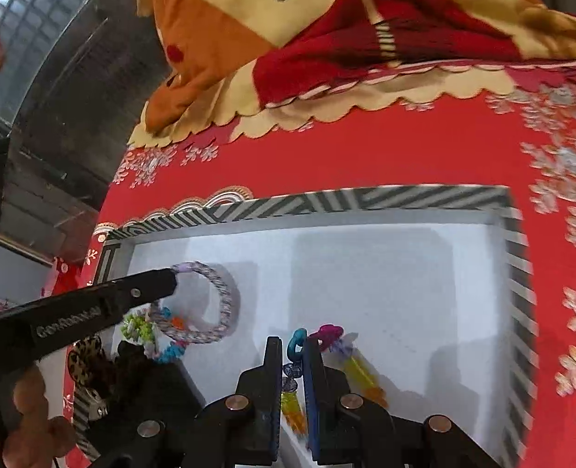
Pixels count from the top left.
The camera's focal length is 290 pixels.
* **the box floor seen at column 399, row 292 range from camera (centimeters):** 14.2
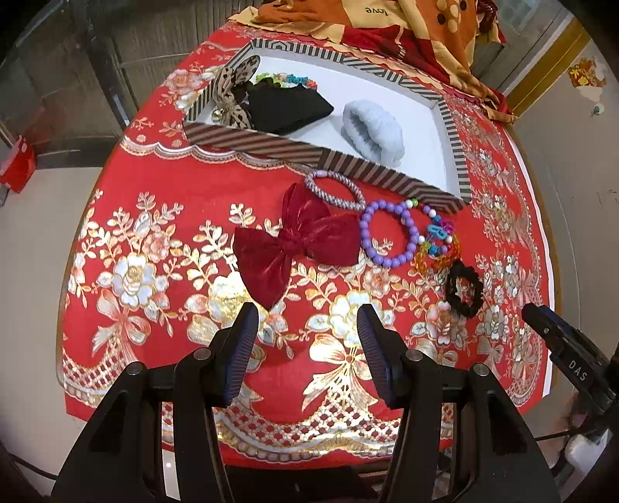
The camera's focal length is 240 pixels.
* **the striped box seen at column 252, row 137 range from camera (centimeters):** 20.1
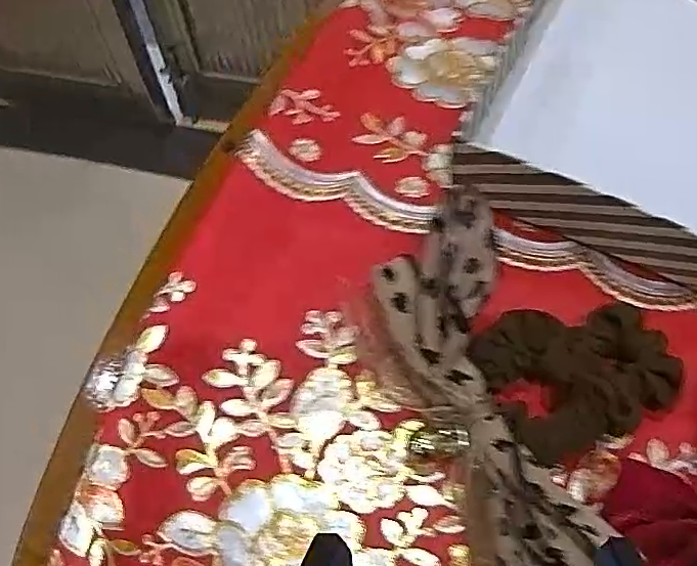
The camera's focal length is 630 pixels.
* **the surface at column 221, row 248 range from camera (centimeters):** 25.0
